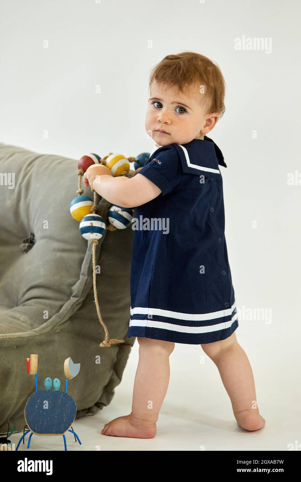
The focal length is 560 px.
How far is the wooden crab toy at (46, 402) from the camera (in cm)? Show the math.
Endpoints: (66, 358), (66, 450)
Physical size: about 20.8 cm
Apparent size = 450 - 358 = 92 px
Depth = focal length * physical size / apparent size = 560 * 20.8 / 92 = 126.6 cm
